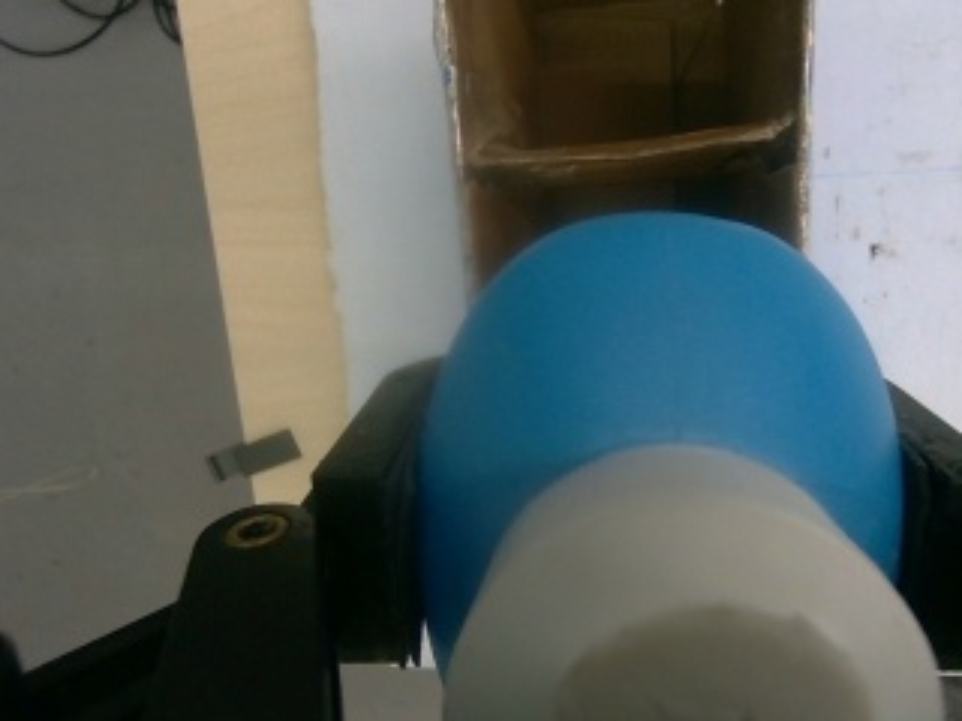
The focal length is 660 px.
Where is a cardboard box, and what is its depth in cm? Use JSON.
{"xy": [629, 100], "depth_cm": 34.0}
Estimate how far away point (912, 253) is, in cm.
34.7
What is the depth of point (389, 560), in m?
0.075
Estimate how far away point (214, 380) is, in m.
1.109
